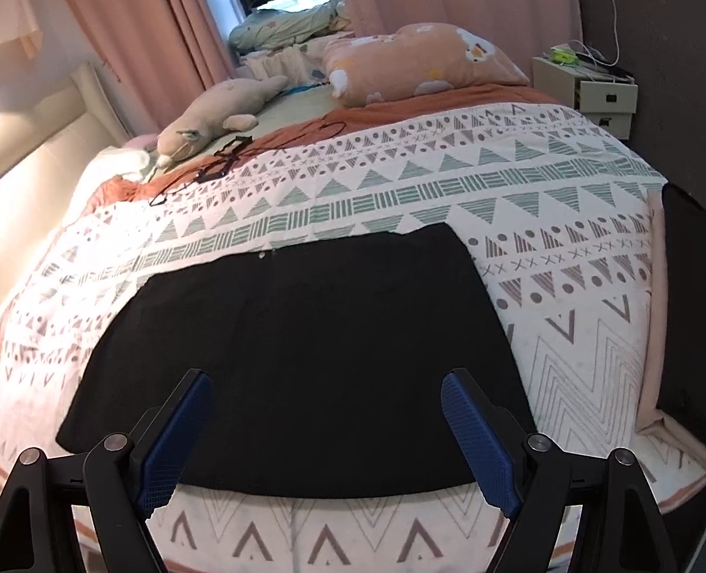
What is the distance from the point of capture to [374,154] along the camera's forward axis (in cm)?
71.4

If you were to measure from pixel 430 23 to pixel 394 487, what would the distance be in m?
1.32

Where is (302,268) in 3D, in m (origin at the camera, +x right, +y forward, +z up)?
(-0.072, 0.481, 0.026)

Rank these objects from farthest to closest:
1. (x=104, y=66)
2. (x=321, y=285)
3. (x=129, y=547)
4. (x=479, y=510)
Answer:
(x=104, y=66) > (x=321, y=285) > (x=479, y=510) > (x=129, y=547)

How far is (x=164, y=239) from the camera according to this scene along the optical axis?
0.71m

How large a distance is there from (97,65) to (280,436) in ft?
6.27

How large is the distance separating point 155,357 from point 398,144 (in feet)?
2.13

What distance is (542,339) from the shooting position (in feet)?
1.09

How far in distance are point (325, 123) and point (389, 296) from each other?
2.375 ft

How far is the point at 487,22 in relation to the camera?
44.85 inches

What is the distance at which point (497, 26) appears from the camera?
1.15 meters

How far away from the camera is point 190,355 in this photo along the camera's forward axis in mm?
421

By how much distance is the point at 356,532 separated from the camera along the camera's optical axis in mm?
252

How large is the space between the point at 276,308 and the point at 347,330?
0.360 ft

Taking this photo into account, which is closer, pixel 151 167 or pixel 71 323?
pixel 71 323

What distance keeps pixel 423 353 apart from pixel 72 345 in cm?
68.4

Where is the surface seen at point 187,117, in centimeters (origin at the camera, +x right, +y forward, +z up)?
(-61.2, 105.9, 64.5)

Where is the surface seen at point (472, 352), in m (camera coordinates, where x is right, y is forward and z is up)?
(0.122, 0.327, -0.066)

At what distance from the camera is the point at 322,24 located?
4.409 ft

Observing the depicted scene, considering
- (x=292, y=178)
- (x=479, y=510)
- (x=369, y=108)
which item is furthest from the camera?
(x=369, y=108)

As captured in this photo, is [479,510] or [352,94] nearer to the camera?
[479,510]

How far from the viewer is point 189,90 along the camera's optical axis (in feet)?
4.23

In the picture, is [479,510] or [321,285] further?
[321,285]
